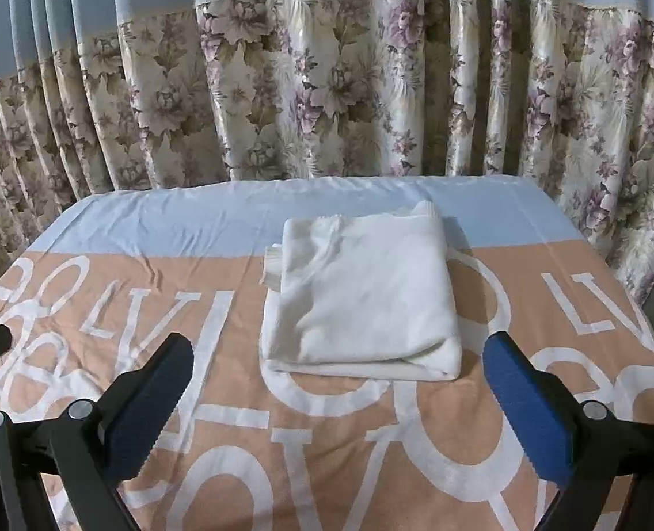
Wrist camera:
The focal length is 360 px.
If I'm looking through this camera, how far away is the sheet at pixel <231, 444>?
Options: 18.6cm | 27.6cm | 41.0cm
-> 27.6cm
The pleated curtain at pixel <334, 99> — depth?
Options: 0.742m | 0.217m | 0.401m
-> 0.742m
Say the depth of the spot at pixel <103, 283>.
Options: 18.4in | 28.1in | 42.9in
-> 18.4in
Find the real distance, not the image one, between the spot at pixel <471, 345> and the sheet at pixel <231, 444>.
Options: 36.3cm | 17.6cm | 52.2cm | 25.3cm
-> 25.3cm
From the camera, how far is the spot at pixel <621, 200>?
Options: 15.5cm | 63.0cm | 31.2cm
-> 63.0cm
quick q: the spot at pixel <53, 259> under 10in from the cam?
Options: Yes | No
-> No
